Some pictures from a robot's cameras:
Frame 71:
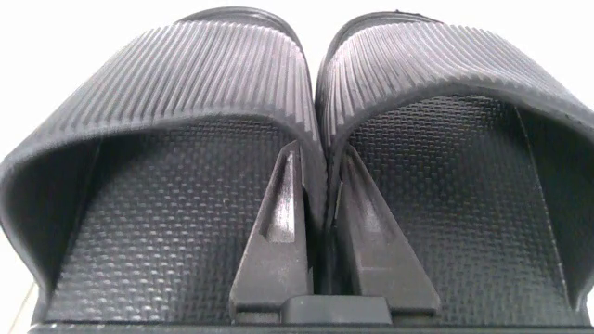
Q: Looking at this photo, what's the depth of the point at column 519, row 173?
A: 0.145 m
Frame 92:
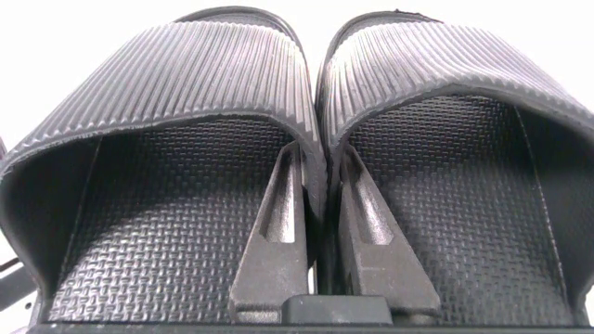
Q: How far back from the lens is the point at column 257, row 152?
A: 0.119 m
